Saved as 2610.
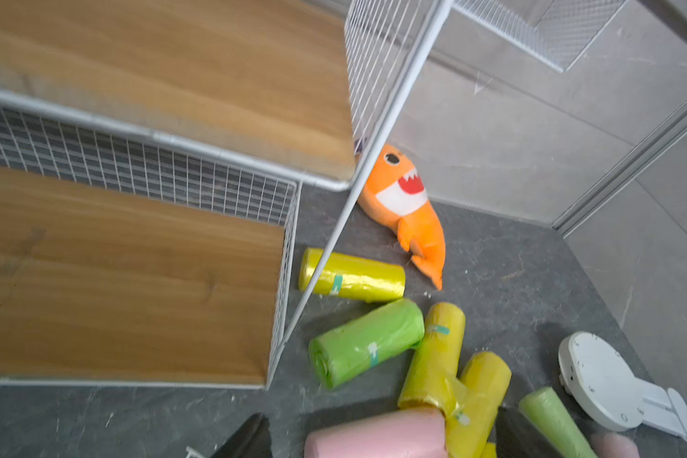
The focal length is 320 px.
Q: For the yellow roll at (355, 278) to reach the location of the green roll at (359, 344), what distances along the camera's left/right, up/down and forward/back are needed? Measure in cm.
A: right 0.9, down 5.9, back 6.0
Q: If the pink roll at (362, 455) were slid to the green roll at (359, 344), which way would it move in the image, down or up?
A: up
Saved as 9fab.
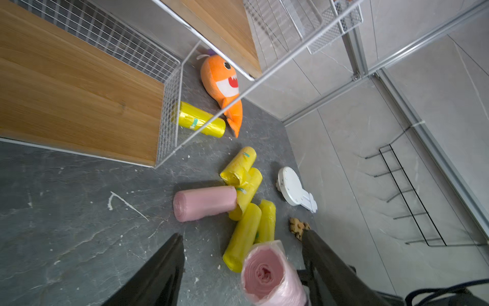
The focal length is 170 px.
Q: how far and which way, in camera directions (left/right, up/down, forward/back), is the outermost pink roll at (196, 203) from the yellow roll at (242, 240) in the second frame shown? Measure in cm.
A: left 8.1, up 8.6, back 4.6
